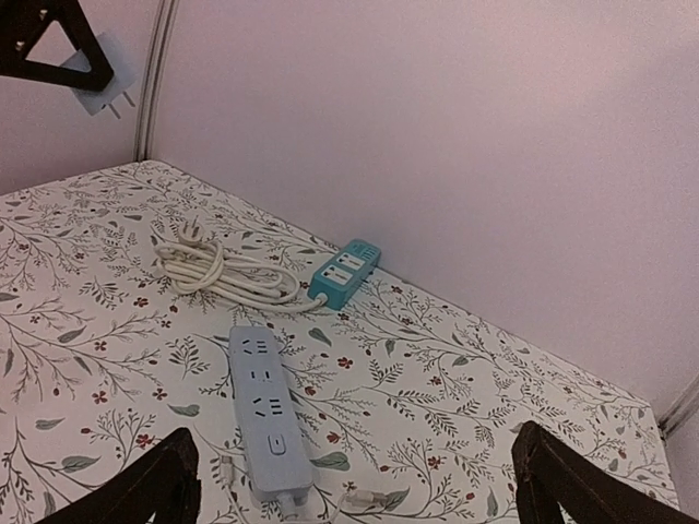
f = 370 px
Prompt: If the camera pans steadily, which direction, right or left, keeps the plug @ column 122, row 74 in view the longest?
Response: left

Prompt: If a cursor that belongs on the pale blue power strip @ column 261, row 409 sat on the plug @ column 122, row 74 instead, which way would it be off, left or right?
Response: left

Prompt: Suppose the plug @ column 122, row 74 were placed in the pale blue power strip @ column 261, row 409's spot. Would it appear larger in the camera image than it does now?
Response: no

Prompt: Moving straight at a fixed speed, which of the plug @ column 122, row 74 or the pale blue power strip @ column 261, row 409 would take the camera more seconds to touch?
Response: the pale blue power strip

